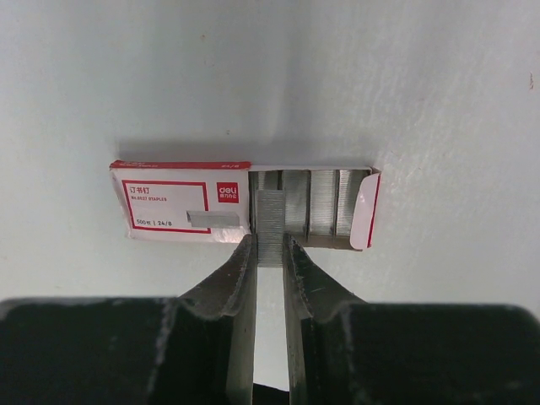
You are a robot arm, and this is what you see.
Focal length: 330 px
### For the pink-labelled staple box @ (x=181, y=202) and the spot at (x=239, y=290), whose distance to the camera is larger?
pink-labelled staple box @ (x=181, y=202)

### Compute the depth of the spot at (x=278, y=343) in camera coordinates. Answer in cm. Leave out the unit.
20.2

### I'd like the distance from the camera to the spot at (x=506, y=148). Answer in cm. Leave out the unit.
13.9

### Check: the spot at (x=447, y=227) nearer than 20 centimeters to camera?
Yep

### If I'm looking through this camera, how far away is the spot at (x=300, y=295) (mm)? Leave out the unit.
81

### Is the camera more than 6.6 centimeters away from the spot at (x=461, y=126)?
Yep

